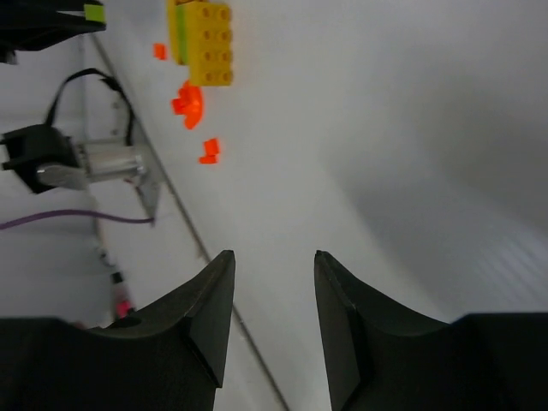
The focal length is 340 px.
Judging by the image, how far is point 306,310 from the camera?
0.287 m

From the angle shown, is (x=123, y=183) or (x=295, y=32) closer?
(x=295, y=32)

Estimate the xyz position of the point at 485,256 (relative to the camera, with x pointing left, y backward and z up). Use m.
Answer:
(-0.100, -0.162, -0.023)

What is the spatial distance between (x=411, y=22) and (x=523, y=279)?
0.133 meters

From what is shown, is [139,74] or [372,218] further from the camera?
[139,74]

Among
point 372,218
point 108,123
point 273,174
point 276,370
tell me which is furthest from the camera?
point 108,123

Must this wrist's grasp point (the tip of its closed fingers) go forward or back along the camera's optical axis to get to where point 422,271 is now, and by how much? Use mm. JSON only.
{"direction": "forward", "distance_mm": 42}

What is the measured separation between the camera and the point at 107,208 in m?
0.827

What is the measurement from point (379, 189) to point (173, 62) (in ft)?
0.984

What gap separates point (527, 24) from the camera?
130 millimetres

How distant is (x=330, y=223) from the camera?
9.51 inches

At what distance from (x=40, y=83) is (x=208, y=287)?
0.861 m

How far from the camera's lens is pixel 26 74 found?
70.4 centimetres

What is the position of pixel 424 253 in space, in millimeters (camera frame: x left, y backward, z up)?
(-81, -188, -25)

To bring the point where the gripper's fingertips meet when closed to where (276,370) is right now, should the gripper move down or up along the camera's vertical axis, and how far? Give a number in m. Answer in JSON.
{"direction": "down", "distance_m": 0.148}

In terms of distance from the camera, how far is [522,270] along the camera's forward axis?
0.151 m

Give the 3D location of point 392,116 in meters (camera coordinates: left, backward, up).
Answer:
(-0.062, -0.184, 0.051)

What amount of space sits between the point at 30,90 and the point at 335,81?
0.804m

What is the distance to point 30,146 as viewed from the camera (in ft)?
1.421

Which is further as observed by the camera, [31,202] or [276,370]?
[31,202]

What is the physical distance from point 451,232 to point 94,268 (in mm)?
1360

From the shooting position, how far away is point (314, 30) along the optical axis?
0.698 ft

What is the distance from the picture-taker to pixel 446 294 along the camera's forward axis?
0.600 ft

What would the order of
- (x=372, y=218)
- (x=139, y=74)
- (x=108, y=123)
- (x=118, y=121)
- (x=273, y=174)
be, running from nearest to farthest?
(x=372, y=218), (x=273, y=174), (x=139, y=74), (x=118, y=121), (x=108, y=123)

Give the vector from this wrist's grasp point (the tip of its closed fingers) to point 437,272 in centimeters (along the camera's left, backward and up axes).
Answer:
(-8.9, -3.6, -1.3)

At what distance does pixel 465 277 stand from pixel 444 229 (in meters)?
0.027

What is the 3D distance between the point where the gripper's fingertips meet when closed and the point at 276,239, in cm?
15.0
